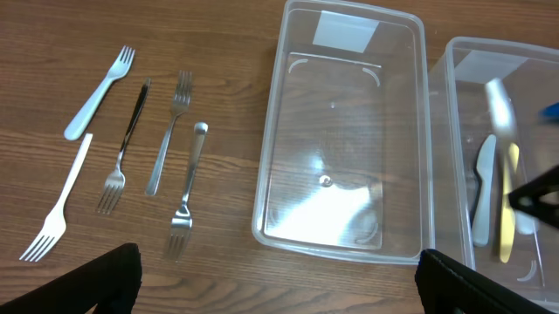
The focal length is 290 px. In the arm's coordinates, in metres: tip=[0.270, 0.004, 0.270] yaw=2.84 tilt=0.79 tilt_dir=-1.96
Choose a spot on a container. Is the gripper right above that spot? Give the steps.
Container: pixel (344, 204)
Spot straight below the gripper: (259, 256)
Offset right in the picture ~ 0.113 m
Offset up in the picture ~ 0.068 m
Picture right, in the arm's axes = (cos(yaw), sin(yaw)) = (cos(2.84), sin(2.84)) = (-0.955, 0.297)
Picture up, in the arm's axes = (-sin(yaw), cos(yaw)) = (-0.297, -0.955)
Move = offset right * picture right + offset up * picture up = 0.113 * (-0.955, 0.297) + 0.068 * (-0.297, -0.955) = (-0.128, -0.031) m
Goal = tip + move = (0.270, 0.004) + (-0.128, -0.031) = (0.142, -0.027) m
Distance to move = sqrt((-0.128)**2 + (-0.031)**2) = 0.132 m
Lined up (within 0.02 m)? 0.132 >= 0.02, so no
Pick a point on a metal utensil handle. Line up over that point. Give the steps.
Metal utensil handle: pixel (201, 127)
Spot straight below the gripper: (259, 256)
Offset right in the picture ~ -0.089 m
Offset up in the picture ~ 0.172 m
Picture right, in the arm's axes = (cos(yaw), sin(yaw)) = (cos(2.84), sin(2.84)) = (-0.955, 0.297)
Picture up, in the arm's axes = (-sin(yaw), cos(yaw)) = (-0.297, -0.955)
Move = offset right * picture right + offset up * picture up = -0.089 * (-0.955, 0.297) + 0.172 * (-0.297, -0.955) = (0.034, -0.191) m
Goal = tip + move = (0.270, 0.004) + (0.034, -0.191) = (0.304, -0.187) m
Distance to move = sqrt(0.034**2 + (-0.191)**2) = 0.194 m
Lined up before moving (within 0.02 m)? 0.194 >= 0.02, so no
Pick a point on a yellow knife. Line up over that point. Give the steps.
Yellow knife: pixel (509, 225)
Spot straight below the gripper: (259, 256)
Offset right in the picture ~ 0.341 m
Offset up in the picture ~ 0.042 m
Picture right, in the arm's axes = (cos(yaw), sin(yaw)) = (cos(2.84), sin(2.84)) = (-0.955, 0.297)
Picture up, in the arm's axes = (-sin(yaw), cos(yaw)) = (-0.297, -0.955)
Move = offset right * picture right + offset up * picture up = 0.341 * (-0.955, 0.297) + 0.042 * (-0.297, -0.955) = (-0.338, 0.061) m
Goal = tip + move = (0.270, 0.004) + (-0.338, 0.061) = (-0.068, 0.065) m
Distance to move = sqrt((-0.338)**2 + 0.061**2) = 0.343 m
Lined up before moving (within 0.02 m)? 0.343 >= 0.02, so no
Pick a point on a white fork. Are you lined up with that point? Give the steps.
White fork: pixel (119, 69)
Spot straight below the gripper: (259, 256)
Offset right in the picture ~ -0.218 m
Offset up in the picture ~ 0.260 m
Picture right, in the arm's axes = (cos(yaw), sin(yaw)) = (cos(2.84), sin(2.84)) = (-0.955, 0.297)
Picture up, in the arm's axes = (-sin(yaw), cos(yaw)) = (-0.297, -0.955)
Move = offset right * picture right + offset up * picture up = -0.218 * (-0.955, 0.297) + 0.260 * (-0.297, -0.955) = (0.131, -0.313) m
Goal = tip + move = (0.270, 0.004) + (0.131, -0.313) = (0.401, -0.309) m
Distance to move = sqrt(0.131**2 + (-0.313)**2) = 0.339 m
Lined up (within 0.02 m)? 0.339 >= 0.02, so no
